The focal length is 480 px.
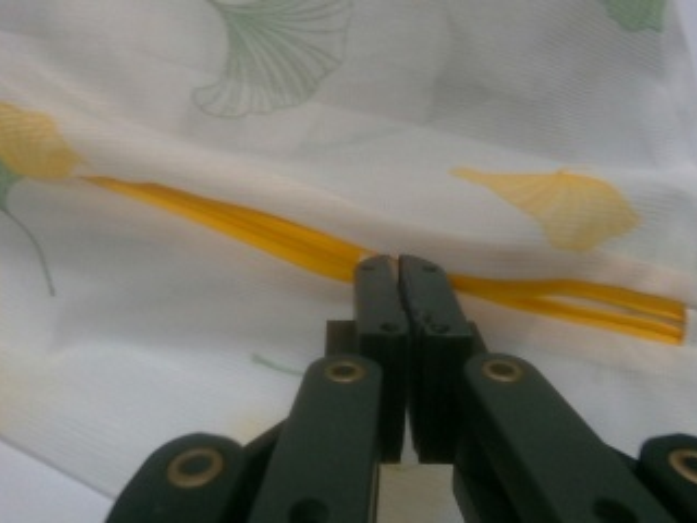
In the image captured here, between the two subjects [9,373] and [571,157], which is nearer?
[9,373]

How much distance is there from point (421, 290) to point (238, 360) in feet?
0.188

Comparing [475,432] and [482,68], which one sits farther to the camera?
[482,68]

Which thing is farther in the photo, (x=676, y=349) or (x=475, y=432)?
(x=676, y=349)

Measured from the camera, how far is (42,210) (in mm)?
142

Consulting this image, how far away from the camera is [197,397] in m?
0.116

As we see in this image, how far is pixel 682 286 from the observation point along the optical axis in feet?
0.401

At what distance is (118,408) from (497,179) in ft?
0.383

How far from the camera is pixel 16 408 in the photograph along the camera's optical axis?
0.117 m

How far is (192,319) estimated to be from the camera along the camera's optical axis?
0.422 feet

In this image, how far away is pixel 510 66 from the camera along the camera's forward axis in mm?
140

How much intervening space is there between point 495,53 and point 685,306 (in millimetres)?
86

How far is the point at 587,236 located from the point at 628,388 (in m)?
0.039

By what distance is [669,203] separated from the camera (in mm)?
135

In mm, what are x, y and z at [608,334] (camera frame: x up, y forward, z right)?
(-19, 122, 67)

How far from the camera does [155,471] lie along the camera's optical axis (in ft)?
0.180

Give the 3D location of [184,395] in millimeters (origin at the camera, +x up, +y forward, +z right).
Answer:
(-33, 117, -41)

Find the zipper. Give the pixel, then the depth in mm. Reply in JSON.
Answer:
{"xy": [249, 229], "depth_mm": 129}
